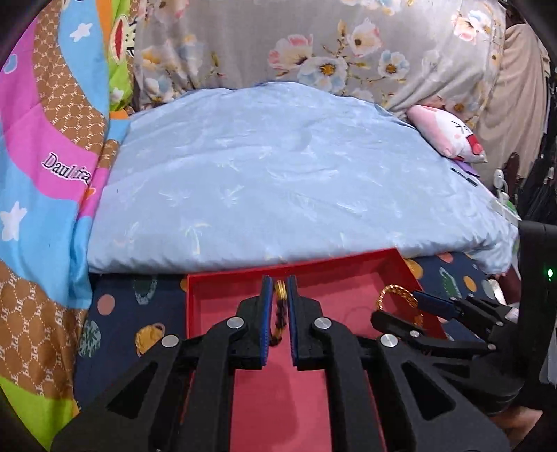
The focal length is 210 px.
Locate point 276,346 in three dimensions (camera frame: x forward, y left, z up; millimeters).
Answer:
(186, 3, -118)

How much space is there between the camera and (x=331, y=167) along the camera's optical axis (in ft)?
1.270

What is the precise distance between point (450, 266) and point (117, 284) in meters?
0.518

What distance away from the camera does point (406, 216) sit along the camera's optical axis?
0.311m

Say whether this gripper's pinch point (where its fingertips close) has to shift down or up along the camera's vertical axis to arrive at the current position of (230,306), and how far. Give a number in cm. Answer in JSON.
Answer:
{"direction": "down", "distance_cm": 5.0}

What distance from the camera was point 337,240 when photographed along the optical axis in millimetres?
254

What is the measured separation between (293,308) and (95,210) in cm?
31.3

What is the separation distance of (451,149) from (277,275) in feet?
2.965

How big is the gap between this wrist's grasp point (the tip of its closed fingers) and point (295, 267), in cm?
8.6

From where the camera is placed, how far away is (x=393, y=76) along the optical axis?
0.706 meters

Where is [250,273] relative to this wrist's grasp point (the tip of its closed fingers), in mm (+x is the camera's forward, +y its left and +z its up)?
(71, 27, -11)

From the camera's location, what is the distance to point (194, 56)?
1.983 ft

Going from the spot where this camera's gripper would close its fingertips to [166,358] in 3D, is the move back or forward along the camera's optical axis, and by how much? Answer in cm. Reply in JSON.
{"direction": "back", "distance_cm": 7.9}

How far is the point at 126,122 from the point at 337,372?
64.8cm

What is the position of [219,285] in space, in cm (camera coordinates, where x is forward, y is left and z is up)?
(20.4, 6.0, -6.0)

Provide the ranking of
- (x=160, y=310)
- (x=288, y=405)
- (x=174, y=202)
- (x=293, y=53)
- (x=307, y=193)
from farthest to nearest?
(x=293, y=53), (x=307, y=193), (x=174, y=202), (x=160, y=310), (x=288, y=405)

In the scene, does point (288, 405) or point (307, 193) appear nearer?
point (288, 405)

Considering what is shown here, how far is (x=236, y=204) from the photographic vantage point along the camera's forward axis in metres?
0.279

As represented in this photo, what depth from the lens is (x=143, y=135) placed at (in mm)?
426

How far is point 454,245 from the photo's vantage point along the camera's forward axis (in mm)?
294

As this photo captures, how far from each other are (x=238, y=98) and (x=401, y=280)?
0.763 meters

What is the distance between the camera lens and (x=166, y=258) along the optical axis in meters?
0.209

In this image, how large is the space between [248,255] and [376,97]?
40.00 inches

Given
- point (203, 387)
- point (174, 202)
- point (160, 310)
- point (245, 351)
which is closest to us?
point (203, 387)

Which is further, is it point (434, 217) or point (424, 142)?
point (424, 142)

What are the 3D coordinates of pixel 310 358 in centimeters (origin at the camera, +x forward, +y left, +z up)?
(6.2, -1.1, -4.5)
